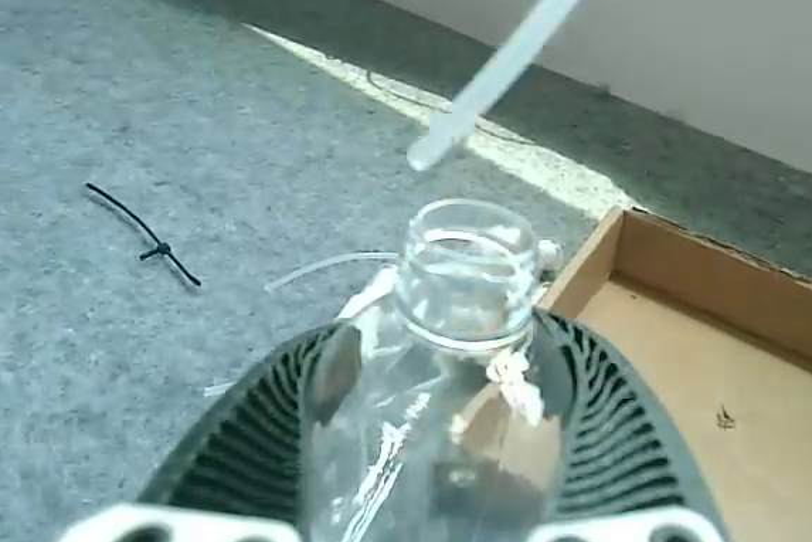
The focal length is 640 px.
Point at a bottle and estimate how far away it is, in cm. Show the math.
Location: (438, 396)
Edges: (313, 369), (568, 378)
Size in the image = √((568 − 313)² + (378 − 369)²) = 255 px
True size ≈ 4.1 cm
Depth = focal length × true size / size in the image = 640 × 4.1 / 255 = 10.3 cm
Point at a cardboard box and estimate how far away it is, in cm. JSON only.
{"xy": [778, 373], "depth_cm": 29.3}
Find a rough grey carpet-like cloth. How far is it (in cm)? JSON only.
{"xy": [261, 162], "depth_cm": 39.2}
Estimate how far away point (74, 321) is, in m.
0.286
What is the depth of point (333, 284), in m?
0.316
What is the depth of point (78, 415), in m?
0.251
